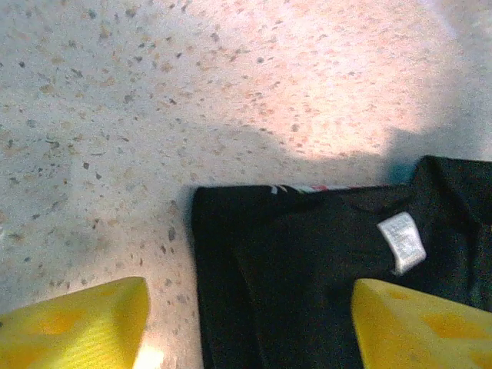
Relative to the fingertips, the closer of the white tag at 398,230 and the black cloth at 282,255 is the black cloth.
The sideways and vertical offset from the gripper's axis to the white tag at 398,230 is 7.9 cm to the right and 2.1 cm down.
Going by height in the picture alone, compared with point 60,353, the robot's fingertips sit higher.
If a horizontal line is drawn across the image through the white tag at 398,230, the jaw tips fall below it.
